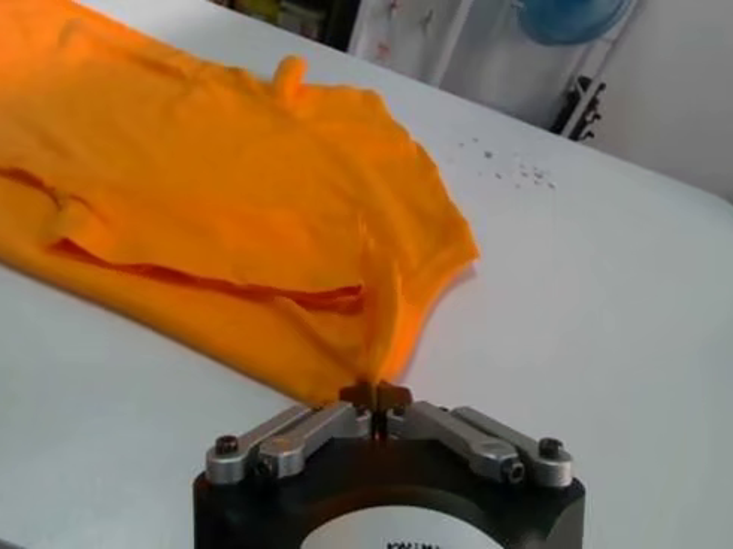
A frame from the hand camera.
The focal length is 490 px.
Between the surface at x=621, y=251 and the orange fabric at x=166, y=194, how far is it? Use inches.
about 15 inches
Please report the distance between the lens and the orange fabric at x=166, y=194. Use inches.
about 12 inches
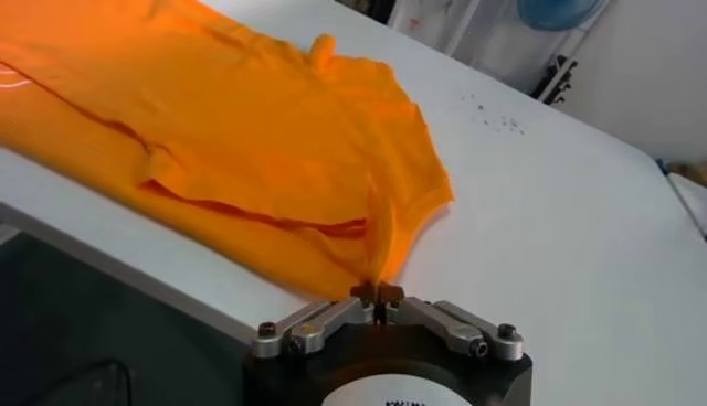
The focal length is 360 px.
Between the T-shirt at x=381, y=248 and the surface at x=550, y=204, how far is it? Use inches.
about 10 inches
Please report the distance between the lens and the T-shirt at x=381, y=248. Use inches.
about 10 inches
